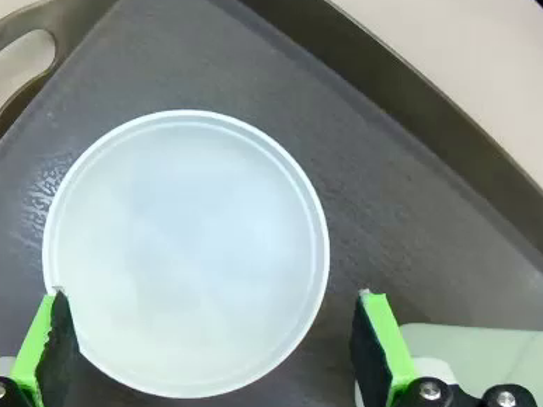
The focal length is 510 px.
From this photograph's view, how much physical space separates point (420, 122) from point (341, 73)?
5.3 centimetres

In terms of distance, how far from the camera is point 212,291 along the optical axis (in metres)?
0.23

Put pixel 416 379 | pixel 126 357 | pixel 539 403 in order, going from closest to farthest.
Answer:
pixel 416 379 < pixel 539 403 < pixel 126 357

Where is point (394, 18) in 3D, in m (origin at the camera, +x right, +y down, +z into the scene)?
(0.079, -0.112, 0.295)

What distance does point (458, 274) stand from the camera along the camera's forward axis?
28.5 centimetres

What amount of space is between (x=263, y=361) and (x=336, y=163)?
0.12 meters

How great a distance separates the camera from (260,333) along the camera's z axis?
0.688 ft

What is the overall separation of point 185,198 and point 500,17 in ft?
0.84

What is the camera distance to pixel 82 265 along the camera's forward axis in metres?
0.20

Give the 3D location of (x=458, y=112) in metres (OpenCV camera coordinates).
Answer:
(0.104, -0.048, 0.265)

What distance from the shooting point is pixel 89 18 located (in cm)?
23.9

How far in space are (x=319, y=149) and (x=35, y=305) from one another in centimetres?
16.5

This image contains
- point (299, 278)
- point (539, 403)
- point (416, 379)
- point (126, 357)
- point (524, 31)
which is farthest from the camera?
point (524, 31)

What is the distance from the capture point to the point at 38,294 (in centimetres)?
22.6

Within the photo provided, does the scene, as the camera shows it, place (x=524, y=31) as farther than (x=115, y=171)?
Yes

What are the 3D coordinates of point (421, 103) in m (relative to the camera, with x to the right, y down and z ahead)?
(0.084, -0.054, 0.269)

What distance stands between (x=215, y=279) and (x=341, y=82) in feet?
0.42

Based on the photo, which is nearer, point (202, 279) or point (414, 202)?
point (202, 279)

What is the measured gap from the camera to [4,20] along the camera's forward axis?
202mm

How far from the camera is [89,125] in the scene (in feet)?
0.78

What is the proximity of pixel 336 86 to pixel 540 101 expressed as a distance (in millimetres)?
163

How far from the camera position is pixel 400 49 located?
0.963 ft

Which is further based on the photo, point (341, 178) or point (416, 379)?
point (341, 178)
